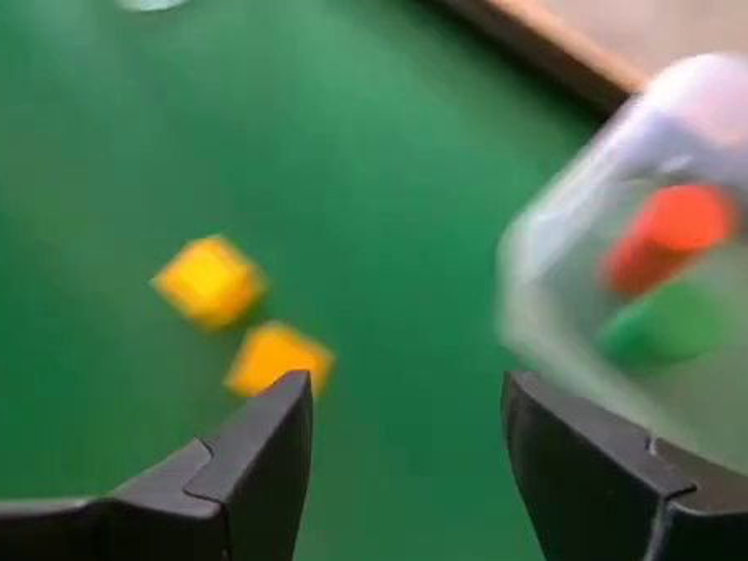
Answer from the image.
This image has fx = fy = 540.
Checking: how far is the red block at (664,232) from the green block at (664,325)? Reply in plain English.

Somewhere around 5.6 centimetres.

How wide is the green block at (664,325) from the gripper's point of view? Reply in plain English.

3.7 centimetres wide.

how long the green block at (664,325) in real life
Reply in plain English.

I'd say 6.2 centimetres.

